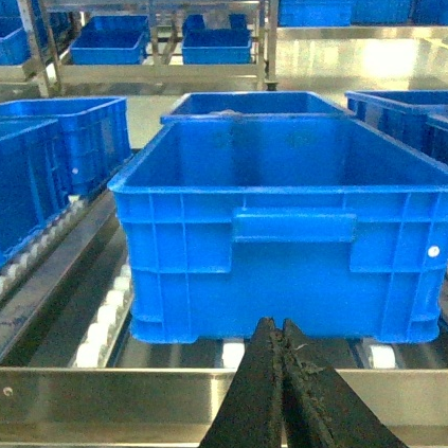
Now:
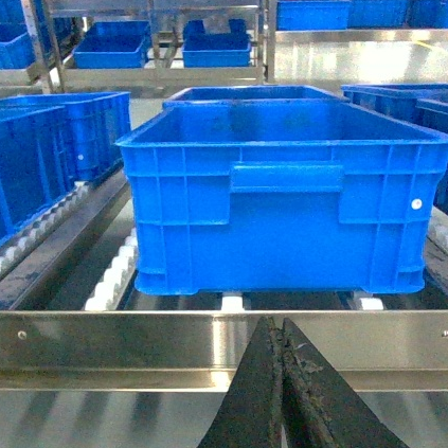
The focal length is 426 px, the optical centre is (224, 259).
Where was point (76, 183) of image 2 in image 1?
[71, 198]
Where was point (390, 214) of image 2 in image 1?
[405, 262]
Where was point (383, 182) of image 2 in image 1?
[399, 230]
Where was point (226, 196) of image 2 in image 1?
[228, 244]
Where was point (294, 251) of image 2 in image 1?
[301, 299]
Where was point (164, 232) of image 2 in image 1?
[161, 280]
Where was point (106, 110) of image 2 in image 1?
[102, 119]
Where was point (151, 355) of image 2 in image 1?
[147, 412]
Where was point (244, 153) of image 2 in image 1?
[248, 198]
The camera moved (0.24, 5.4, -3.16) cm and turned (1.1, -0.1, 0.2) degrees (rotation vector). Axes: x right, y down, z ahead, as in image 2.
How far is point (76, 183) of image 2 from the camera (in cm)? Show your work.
Match in image 1: (71, 198)
Lens distortion: small
With the camera's turn undone = (71, 198) rotated by (-1.1, 0.1, -0.2) degrees = (72, 207)
Shift in y = 207 - 183 = 24 px
Pixels from centre = 207 - 259 = -52 px
Depth = (focal length · move down - pixels from centre · move ahead) / shift = (426 · 5.4 - (-52) · (-3.16)) / 24 = (2300.4 - 164.32) / 24 = 2136.08 / 24 = 89.0 cm
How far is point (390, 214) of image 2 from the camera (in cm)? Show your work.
Match in image 1: (405, 262)
Lens distortion: small
With the camera's turn undone = (405, 262) rotated by (-1.1, 0.1, -0.2) degrees = (406, 270)
Shift in y = 270 - 214 = 56 px
Pixels from centre = 270 - 259 = 11 px
Depth = (focal length · move down - pixels from centre · move ahead) / shift = (426 · 5.4 - 11 · (-3.16)) / 56 = (2300.4 - (-34.76)) / 56 = 2335.16 / 56 = 41.7 cm
